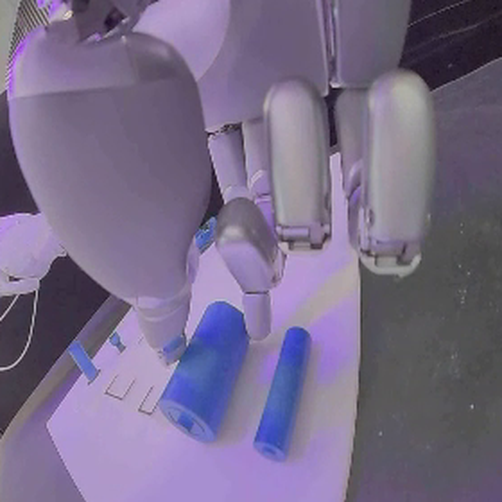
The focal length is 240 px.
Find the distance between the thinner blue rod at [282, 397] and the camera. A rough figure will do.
Around 0.09 meters.
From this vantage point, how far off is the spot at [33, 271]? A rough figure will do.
Approximately 0.30 meters.
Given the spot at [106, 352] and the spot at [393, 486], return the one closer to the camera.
the spot at [393, 486]
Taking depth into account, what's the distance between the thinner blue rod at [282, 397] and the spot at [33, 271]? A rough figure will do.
Approximately 0.43 meters.
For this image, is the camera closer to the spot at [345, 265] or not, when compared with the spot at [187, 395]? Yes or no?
No.
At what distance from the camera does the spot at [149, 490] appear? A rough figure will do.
I'd say 0.10 meters.
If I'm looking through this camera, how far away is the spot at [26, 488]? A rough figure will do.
Close to 0.14 meters.
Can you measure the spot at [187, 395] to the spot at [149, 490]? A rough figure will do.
Estimated: 0.06 meters.
